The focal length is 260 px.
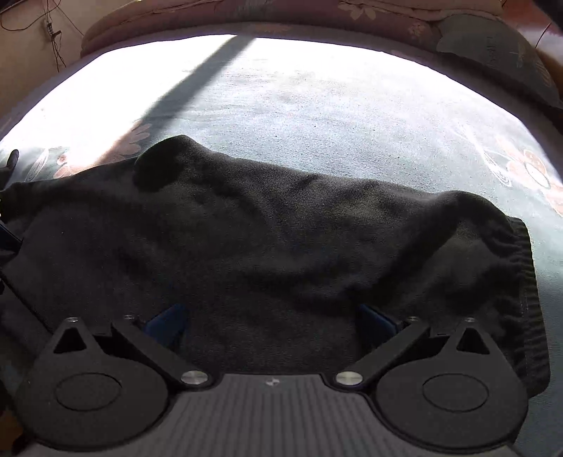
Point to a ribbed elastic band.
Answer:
(528,281)

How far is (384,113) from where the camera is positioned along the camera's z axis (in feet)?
0.847

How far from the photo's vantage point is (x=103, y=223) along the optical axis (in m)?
0.173

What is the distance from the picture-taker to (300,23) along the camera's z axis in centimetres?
59.0

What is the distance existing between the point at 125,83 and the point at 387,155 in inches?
18.38

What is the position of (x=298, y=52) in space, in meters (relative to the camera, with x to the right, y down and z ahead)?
(0.047, -0.351, 0.392)

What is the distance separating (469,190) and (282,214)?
0.587ft

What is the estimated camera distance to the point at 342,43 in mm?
445

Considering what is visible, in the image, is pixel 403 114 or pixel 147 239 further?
pixel 403 114

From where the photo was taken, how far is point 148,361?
63 millimetres

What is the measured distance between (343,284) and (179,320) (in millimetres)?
91

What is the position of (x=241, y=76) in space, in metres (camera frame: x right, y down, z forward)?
(-0.046, -0.242, 0.328)

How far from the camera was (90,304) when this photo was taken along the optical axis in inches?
5.52

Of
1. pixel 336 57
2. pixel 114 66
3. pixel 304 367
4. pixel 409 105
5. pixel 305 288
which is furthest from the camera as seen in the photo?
pixel 114 66

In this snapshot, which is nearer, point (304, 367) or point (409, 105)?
point (304, 367)

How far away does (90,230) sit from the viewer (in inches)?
6.69

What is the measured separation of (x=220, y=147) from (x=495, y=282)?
0.244 meters

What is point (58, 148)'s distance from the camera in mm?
267
